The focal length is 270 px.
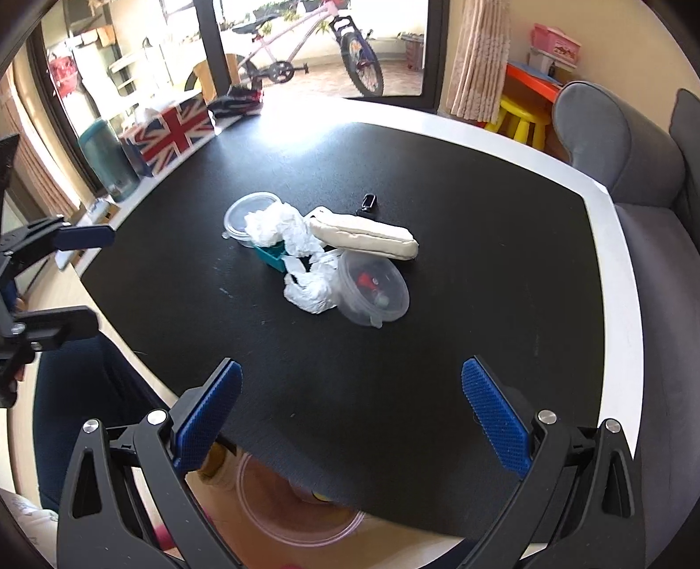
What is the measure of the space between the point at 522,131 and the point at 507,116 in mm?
194

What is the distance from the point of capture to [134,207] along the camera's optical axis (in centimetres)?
32.4

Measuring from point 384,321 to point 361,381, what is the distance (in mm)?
48

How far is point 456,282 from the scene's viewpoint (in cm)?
22.4

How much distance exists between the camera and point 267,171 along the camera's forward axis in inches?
12.87

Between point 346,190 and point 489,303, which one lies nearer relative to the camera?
point 489,303

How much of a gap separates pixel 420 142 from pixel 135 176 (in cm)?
49.0

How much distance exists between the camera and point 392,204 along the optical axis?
0.277m

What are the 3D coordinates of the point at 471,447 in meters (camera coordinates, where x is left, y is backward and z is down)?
(-0.085, -0.153, 0.114)

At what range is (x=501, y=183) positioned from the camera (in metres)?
0.296

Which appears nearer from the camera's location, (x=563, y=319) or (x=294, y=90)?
(x=563, y=319)

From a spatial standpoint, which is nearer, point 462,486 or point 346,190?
point 462,486

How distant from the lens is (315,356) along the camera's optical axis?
7.73 inches

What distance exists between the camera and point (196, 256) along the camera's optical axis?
25.5cm

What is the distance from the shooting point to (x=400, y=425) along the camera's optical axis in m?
0.166

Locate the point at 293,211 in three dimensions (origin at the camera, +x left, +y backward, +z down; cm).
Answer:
(4.5, -21.1, -5.9)

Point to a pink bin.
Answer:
(279, 520)

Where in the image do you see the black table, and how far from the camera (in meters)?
(439,374), 0.183 meters

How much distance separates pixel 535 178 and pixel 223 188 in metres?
0.435
